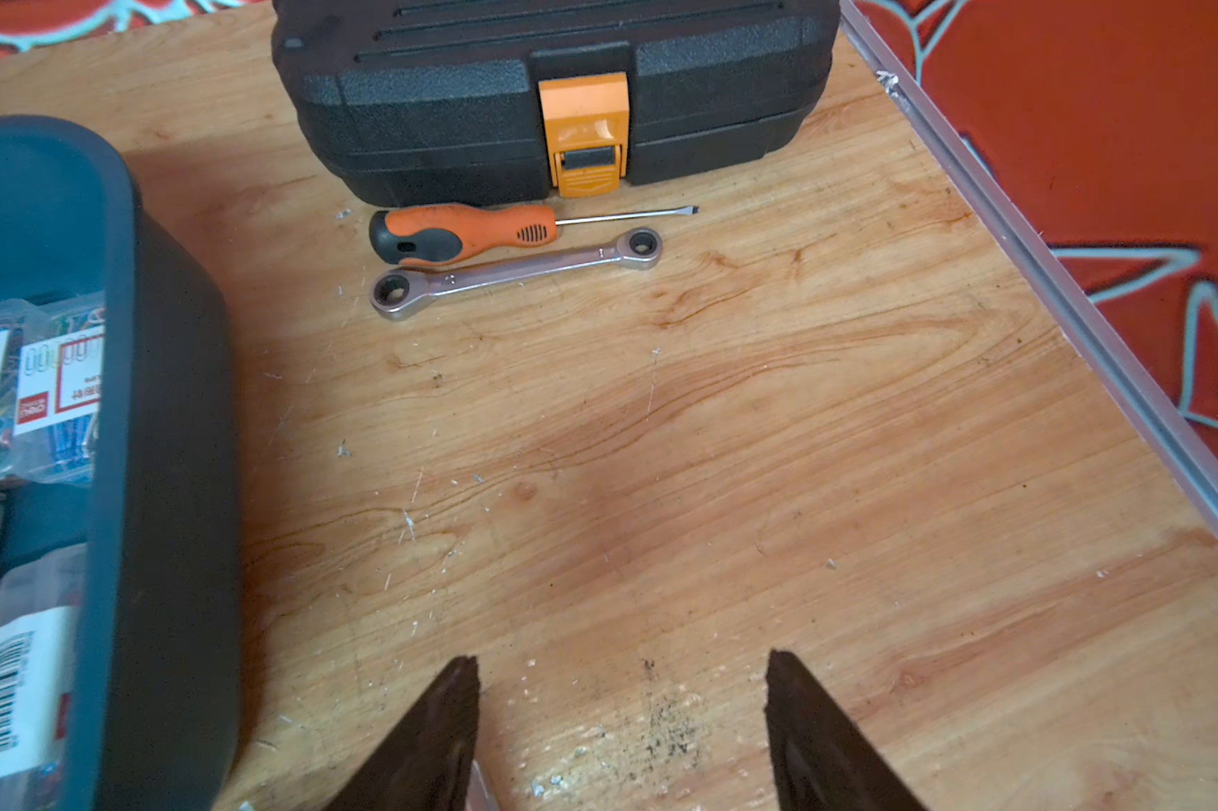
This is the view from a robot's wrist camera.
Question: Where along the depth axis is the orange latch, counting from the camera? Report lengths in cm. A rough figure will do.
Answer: 20

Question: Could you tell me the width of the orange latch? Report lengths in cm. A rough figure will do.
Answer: 4

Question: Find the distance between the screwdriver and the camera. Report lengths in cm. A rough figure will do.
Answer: 21

